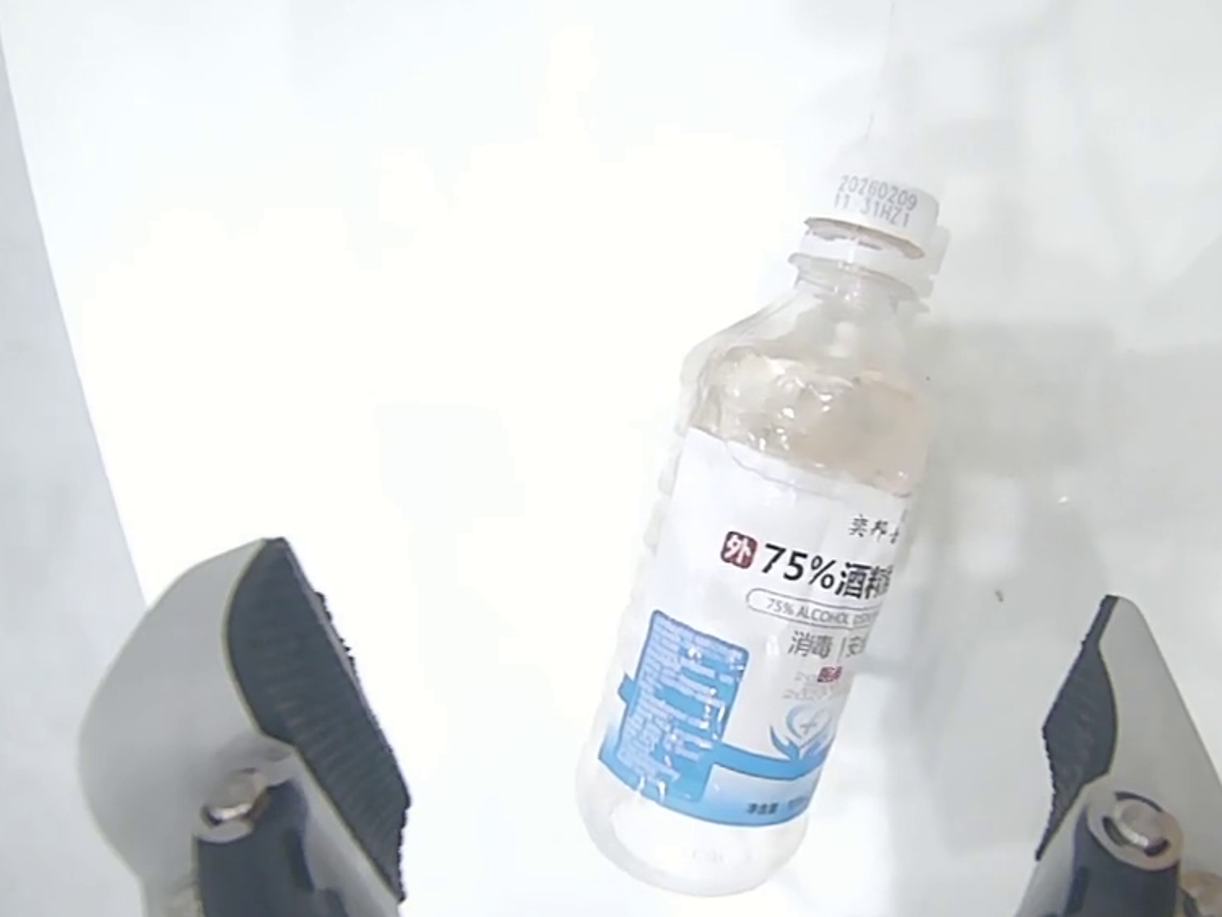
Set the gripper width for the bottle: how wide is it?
5.6 centimetres.
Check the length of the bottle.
17.2 centimetres.
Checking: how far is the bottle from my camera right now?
16.5 centimetres.
